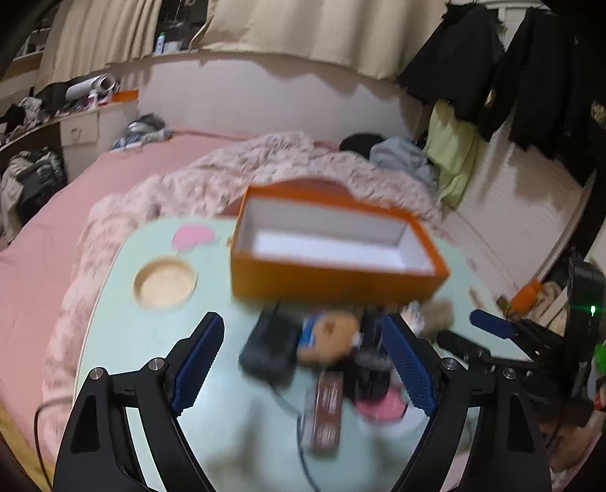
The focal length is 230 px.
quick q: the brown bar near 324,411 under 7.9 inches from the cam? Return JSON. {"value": true}
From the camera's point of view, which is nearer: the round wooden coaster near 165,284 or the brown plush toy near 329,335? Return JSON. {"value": "brown plush toy"}
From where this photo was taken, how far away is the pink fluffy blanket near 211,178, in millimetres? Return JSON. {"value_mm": 688}
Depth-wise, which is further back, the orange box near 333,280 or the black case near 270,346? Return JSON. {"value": "orange box"}
